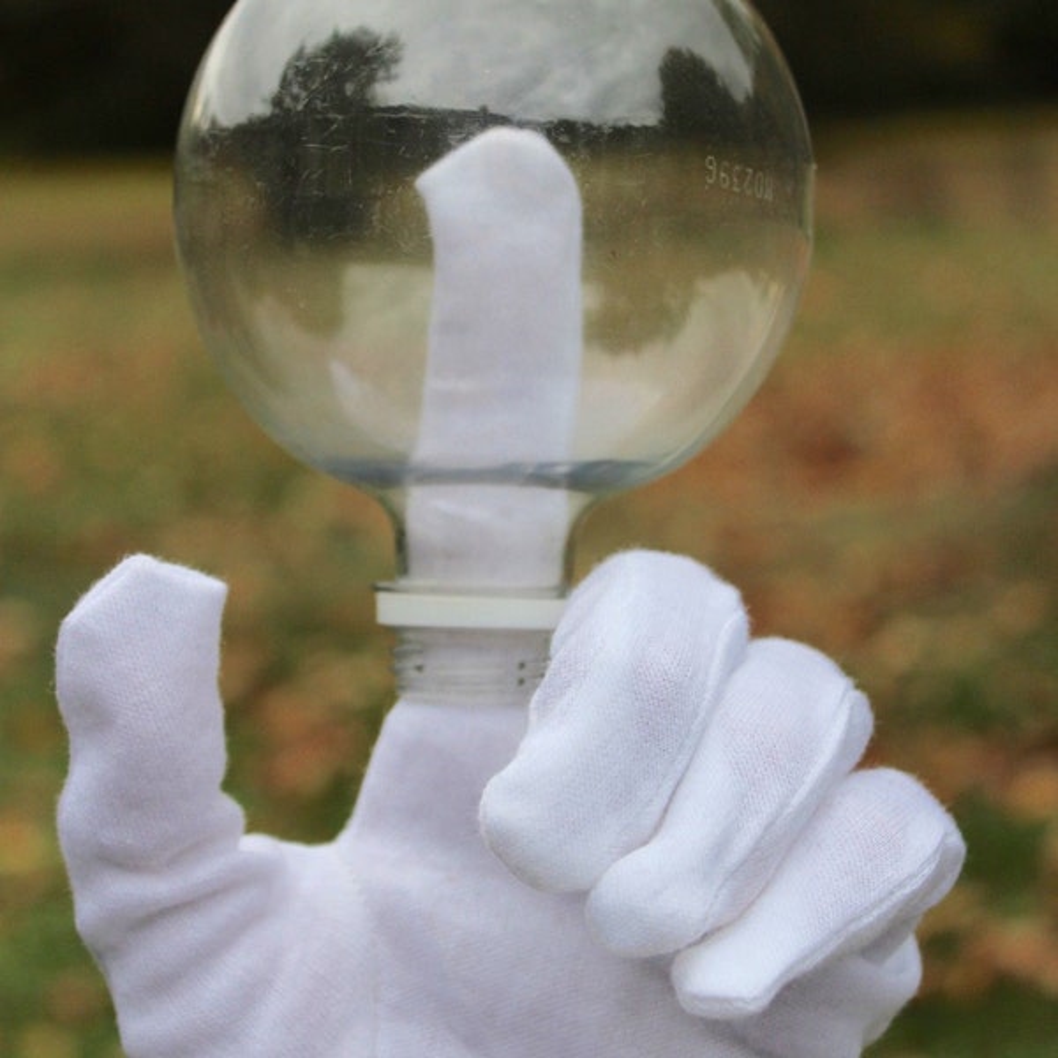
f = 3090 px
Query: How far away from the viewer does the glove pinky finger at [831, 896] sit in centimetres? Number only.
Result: 44.2
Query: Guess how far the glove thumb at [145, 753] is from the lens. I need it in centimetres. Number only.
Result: 44.9
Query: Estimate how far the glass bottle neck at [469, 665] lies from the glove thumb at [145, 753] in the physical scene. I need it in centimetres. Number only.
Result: 5.8
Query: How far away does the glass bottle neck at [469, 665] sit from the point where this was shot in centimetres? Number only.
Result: 48.2
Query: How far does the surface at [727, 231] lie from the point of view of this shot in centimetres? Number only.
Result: 48.6
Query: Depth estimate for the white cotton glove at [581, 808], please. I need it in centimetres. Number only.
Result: 43.1
